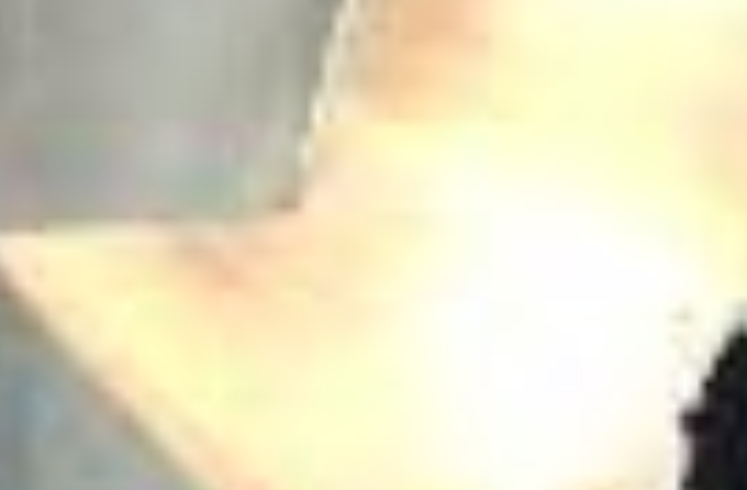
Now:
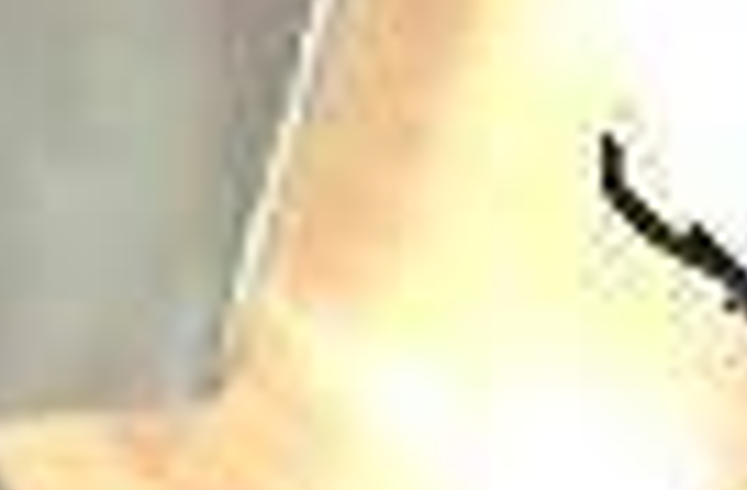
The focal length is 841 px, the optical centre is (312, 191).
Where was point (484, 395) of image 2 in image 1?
[554, 167]
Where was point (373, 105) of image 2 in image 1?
out of view
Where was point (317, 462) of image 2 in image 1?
[397, 249]
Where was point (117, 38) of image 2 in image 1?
out of view
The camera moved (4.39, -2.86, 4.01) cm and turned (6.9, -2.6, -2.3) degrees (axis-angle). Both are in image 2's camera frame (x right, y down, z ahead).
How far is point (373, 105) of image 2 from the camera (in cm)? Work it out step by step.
Same point in image 1: out of view, so can't triangulate
Depth ≈ 26.6 cm
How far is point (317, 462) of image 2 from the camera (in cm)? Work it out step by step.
Same point in image 1: (397, 249)
Lens distortion: too large to triangulate
Depth ≈ 27.4 cm
